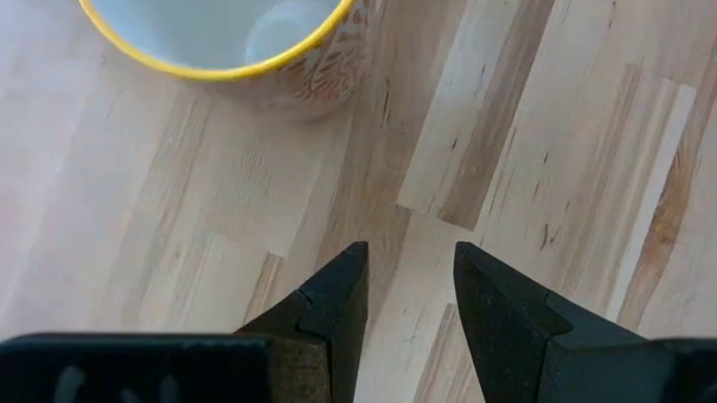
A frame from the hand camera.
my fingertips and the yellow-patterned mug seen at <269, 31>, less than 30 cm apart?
yes
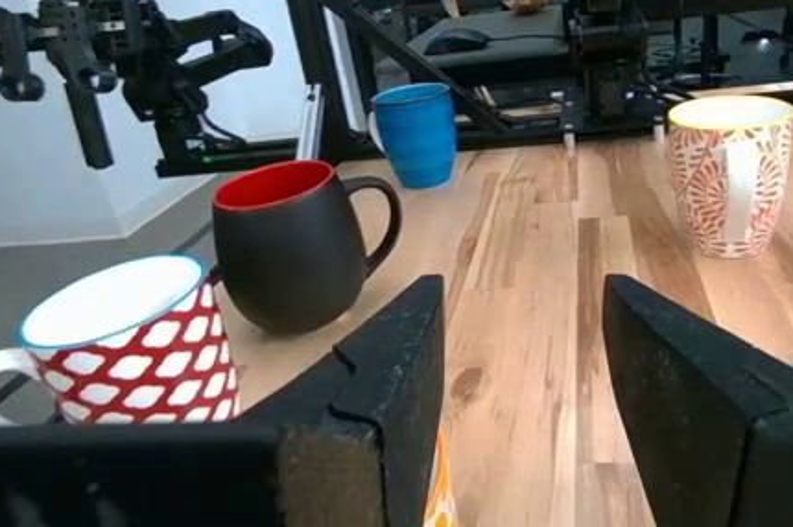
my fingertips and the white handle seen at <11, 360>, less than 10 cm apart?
no
